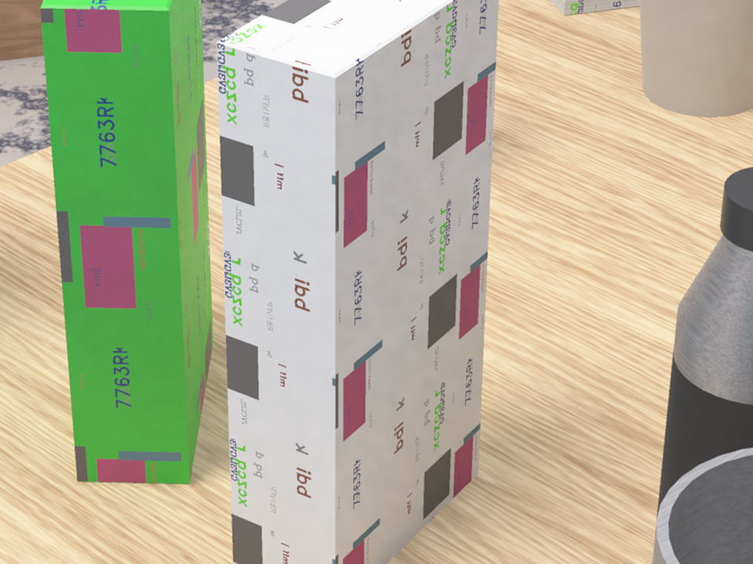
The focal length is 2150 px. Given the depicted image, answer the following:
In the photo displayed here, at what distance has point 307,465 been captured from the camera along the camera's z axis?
0.652m

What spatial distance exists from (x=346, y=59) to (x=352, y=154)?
0.028 metres

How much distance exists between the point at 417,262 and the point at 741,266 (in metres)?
0.099

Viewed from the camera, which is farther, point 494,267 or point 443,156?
point 494,267

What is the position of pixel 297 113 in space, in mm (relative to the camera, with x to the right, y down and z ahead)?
(-22, -46, 591)

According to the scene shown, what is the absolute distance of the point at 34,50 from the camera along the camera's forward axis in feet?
9.058

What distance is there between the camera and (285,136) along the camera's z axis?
0.597 m

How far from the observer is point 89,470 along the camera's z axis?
2.395ft

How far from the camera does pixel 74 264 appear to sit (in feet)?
2.256

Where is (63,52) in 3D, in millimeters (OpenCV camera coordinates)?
(-94, -69, 649)

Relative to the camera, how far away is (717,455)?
640mm

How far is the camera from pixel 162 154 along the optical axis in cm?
66.6

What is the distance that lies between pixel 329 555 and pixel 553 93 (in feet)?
1.255

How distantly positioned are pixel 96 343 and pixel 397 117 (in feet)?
0.487

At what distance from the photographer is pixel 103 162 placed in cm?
66.8

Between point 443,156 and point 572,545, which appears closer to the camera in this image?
point 443,156

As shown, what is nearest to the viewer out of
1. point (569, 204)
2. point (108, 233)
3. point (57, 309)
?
point (108, 233)

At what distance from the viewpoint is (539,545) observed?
0.707m

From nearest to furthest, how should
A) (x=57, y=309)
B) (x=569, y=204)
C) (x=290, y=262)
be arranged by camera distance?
(x=290, y=262) < (x=57, y=309) < (x=569, y=204)

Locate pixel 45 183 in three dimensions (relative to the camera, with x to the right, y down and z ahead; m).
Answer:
(-0.141, -0.042, 0.914)

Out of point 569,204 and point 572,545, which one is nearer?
point 572,545

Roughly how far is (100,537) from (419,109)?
7.46 inches

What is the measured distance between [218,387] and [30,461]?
78mm
